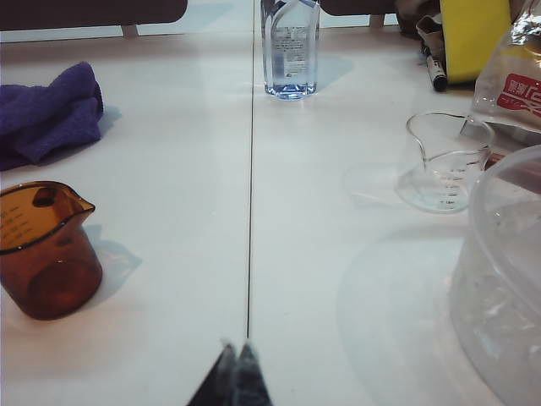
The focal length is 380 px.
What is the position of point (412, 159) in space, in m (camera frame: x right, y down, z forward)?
(0.122, -0.038, 0.342)

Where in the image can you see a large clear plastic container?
(503, 280)

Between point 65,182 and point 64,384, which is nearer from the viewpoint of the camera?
point 64,384

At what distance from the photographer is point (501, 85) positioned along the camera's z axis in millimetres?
336

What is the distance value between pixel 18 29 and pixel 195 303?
620 millimetres

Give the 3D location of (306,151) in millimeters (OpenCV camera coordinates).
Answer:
(29, -47, 357)

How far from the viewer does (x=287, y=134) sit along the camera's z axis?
1.252ft

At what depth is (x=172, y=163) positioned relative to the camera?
13.71 inches

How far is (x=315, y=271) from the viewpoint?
0.248 m

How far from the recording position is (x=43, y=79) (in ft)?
1.672

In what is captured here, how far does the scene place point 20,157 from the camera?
352mm

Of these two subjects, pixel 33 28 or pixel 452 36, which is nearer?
pixel 452 36

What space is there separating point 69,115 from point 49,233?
0.207 metres

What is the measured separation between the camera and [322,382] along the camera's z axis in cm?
19.4

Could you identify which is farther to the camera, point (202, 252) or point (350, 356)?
point (202, 252)

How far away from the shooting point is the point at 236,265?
0.255 m

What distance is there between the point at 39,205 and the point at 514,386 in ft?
0.891

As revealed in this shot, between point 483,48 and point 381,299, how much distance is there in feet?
1.101

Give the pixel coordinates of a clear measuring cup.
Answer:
[447,161]
